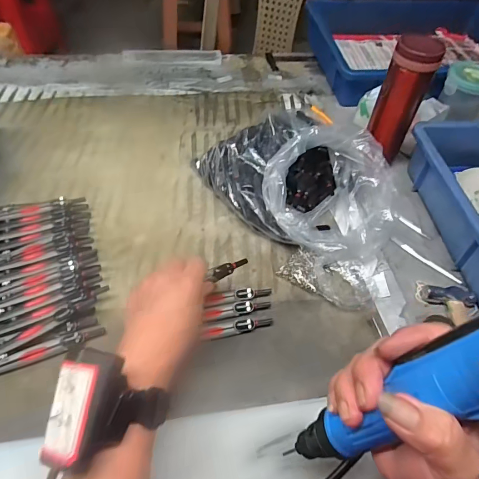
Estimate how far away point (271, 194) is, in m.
0.473
